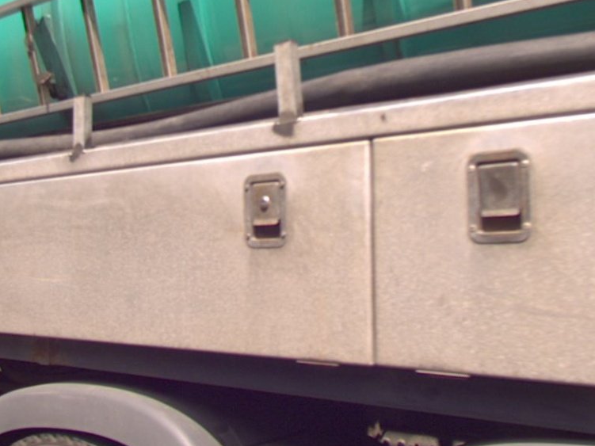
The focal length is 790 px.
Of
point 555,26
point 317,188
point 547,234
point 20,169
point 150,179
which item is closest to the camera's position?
point 547,234

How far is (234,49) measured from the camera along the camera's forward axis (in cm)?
215

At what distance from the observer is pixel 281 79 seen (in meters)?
2.09

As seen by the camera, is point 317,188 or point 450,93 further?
point 317,188

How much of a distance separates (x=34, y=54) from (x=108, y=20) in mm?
390

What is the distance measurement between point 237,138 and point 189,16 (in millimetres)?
319

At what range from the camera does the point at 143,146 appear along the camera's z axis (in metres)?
1.85

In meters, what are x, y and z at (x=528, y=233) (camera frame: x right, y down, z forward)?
(0.33, 0.02, 1.16)

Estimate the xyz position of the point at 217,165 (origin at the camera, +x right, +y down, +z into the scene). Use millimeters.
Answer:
(-187, -129, 1813)

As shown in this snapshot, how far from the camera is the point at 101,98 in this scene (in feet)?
7.82

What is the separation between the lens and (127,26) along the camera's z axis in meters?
2.22

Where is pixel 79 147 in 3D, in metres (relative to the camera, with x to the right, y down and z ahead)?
(-0.47, -0.16, 1.68)

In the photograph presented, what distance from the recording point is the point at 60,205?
1800 millimetres

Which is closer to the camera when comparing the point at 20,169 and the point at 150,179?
the point at 150,179

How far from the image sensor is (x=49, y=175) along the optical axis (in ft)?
6.17

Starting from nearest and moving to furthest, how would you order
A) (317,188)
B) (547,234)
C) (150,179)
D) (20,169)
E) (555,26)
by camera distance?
1. (547,234)
2. (555,26)
3. (150,179)
4. (317,188)
5. (20,169)

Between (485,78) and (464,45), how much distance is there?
6 cm

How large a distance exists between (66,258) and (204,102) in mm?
530

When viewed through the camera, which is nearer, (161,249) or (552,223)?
(552,223)

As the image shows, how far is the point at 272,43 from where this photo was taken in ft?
6.86

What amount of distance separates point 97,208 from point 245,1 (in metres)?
0.73

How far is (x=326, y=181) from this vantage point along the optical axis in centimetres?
167

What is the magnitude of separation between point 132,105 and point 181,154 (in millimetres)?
758
